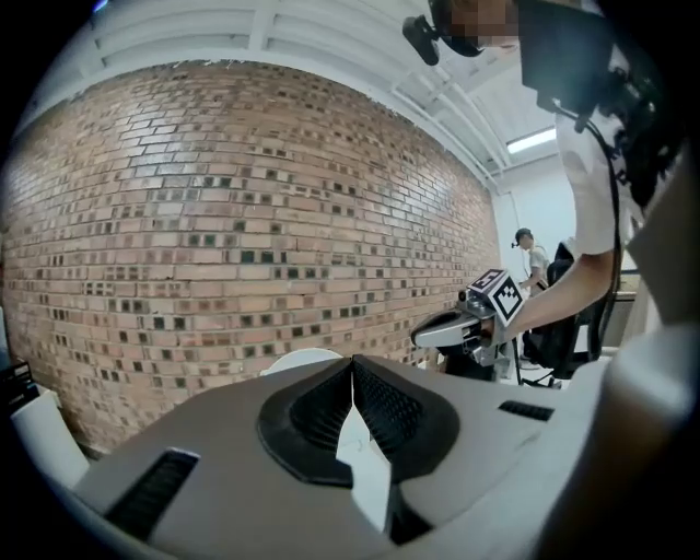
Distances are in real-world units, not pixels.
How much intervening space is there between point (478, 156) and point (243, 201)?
3271mm

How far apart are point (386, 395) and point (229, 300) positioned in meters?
0.660

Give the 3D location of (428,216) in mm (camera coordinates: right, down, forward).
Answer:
(566, -442, 1123)

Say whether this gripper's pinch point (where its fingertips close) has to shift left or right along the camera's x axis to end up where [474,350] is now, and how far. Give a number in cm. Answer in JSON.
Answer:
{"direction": "right", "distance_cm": 19.6}

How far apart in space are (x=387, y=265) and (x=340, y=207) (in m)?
0.397

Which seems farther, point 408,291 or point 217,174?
point 408,291

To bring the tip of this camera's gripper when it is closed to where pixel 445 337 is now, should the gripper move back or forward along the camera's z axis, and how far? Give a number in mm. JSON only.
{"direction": "forward", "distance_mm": 116}

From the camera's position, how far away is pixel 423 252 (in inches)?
42.05

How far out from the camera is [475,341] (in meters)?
0.227

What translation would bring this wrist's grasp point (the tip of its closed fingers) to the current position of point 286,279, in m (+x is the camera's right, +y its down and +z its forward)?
(-0.272, -0.038, 0.528)

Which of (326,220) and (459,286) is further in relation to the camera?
(459,286)

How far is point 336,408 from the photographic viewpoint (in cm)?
8.1

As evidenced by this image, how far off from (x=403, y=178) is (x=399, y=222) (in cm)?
34.7

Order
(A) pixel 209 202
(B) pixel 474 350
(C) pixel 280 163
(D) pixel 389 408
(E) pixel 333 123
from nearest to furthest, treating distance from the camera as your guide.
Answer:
(D) pixel 389 408, (B) pixel 474 350, (A) pixel 209 202, (C) pixel 280 163, (E) pixel 333 123

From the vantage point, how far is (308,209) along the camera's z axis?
2.275 ft

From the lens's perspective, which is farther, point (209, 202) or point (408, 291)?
point (408, 291)

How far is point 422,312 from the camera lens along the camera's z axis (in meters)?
1.048

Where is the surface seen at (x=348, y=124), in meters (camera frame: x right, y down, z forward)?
(-0.021, -0.949, 0.818)

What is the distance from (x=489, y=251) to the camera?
6.054 ft

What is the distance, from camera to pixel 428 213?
1.124 meters

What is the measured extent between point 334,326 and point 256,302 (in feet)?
1.145

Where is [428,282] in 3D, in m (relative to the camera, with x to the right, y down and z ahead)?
(0.528, 0.050, 1.082)

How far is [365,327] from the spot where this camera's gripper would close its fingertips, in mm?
741

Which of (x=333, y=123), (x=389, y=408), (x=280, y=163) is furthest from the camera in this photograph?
(x=333, y=123)

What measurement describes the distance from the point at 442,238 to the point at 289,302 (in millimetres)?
1192

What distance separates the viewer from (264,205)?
0.600 metres

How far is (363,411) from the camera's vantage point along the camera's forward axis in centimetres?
8.6
